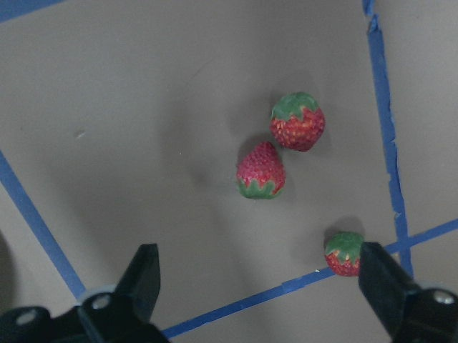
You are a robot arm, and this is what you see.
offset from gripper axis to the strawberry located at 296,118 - right by 22 millimeters, up by 61 millimeters
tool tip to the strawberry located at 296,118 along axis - 41 millimeters
